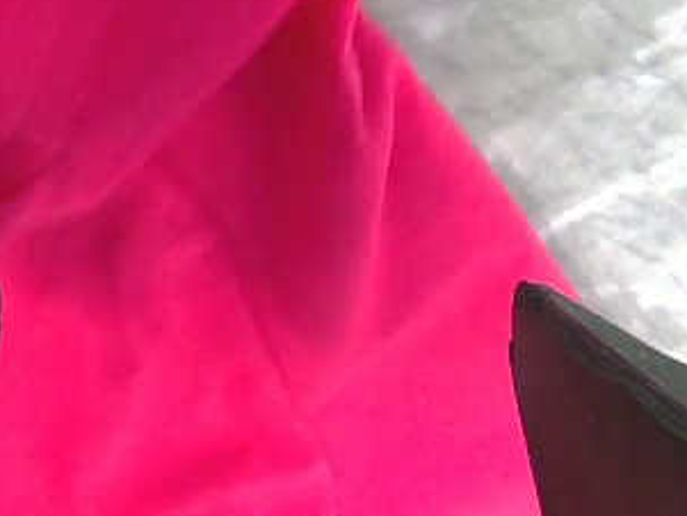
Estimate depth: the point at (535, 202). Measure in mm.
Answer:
About 222 mm from the camera.
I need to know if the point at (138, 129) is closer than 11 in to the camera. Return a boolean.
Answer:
true
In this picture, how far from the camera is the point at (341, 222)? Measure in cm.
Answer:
Looks like 18.7 cm.
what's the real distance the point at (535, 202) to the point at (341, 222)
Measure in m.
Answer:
approx 0.059 m
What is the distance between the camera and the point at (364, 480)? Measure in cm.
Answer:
It's 24.3 cm away.
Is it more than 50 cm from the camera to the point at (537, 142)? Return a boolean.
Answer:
false
